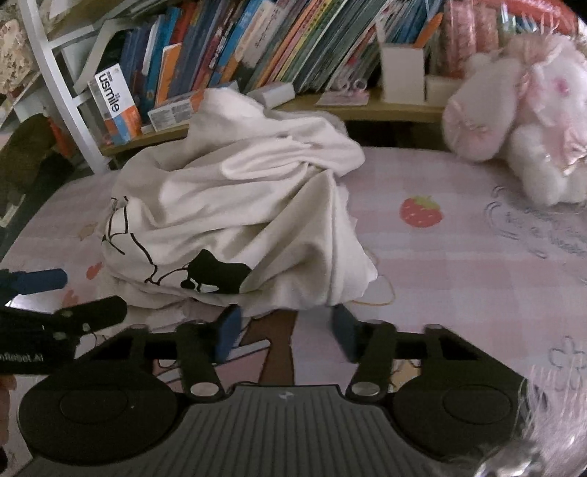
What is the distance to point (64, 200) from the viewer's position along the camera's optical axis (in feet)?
1.393

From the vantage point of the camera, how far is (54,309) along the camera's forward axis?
21.8 cm

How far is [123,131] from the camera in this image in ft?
1.272

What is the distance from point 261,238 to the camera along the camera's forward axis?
15.4 cm

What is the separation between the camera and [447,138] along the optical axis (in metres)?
0.248

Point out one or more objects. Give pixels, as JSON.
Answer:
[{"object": "pink plush toy", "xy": [521, 110]}]

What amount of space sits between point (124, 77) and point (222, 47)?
21.4cm

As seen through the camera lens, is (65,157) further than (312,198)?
Yes

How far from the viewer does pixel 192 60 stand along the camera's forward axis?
0.338 meters

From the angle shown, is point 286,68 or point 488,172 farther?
point 286,68

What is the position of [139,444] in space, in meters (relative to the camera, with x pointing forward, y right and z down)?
(0.035, -0.027, 0.038)

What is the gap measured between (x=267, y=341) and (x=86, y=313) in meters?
0.105

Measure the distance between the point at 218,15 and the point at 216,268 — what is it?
1.181ft

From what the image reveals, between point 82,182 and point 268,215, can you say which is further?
point 82,182

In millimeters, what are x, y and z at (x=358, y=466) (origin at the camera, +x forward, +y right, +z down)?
(34, 13, 38)

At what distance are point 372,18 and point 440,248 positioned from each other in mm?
292

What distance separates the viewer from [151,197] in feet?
0.531

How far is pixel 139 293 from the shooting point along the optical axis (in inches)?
7.20
